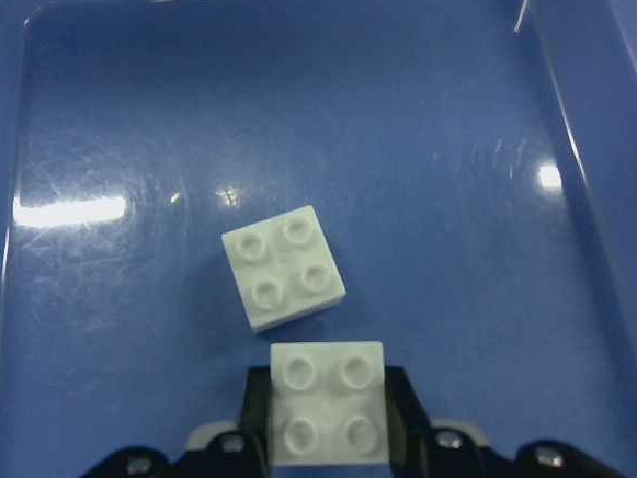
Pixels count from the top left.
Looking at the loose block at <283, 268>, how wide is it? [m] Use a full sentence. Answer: In reality, the loose block at <283, 268> is 0.032 m wide.
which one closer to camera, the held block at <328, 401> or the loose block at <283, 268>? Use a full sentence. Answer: Out of the held block at <328, 401> and the loose block at <283, 268>, closest to the camera is the held block.
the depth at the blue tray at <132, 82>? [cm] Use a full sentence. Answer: Measured from the camera, the blue tray at <132, 82> is 20.9 cm away.
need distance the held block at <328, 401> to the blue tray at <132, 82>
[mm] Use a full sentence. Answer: The distance of the held block at <328, 401> from the blue tray at <132, 82> is about 146 mm.
